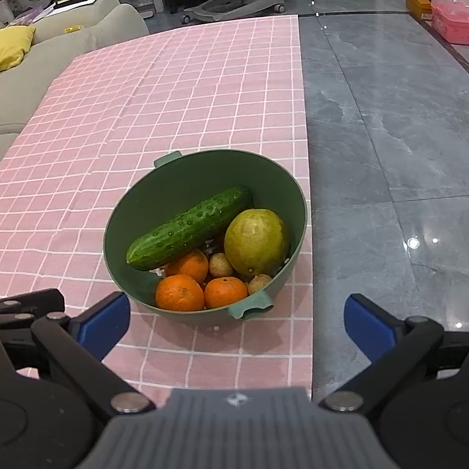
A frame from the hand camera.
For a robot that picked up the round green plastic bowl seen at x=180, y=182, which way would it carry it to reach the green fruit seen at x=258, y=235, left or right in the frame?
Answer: right
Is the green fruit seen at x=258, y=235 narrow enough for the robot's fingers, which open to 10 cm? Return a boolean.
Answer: true
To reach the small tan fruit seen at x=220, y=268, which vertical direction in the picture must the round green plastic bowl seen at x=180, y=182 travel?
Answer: down
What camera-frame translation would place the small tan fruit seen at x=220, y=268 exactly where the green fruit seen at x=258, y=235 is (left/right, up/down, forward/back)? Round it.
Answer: right 4 cm; up 4 cm; back 3 cm
